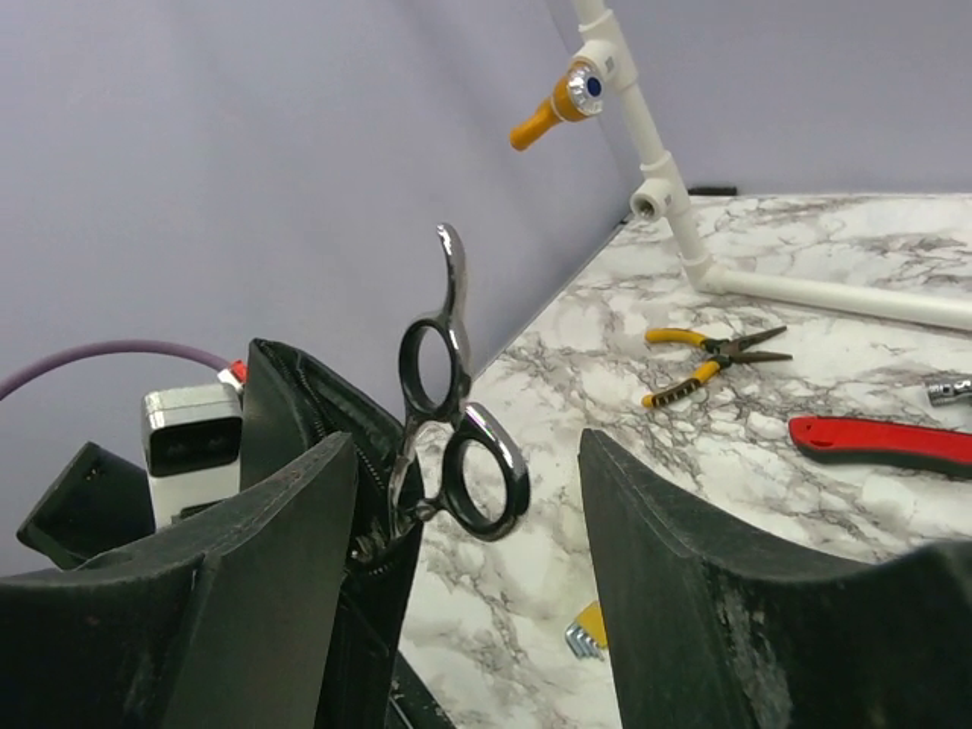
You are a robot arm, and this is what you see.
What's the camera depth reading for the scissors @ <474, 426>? 13.1 cm.
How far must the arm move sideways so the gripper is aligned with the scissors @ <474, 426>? Right: 0.3 cm.
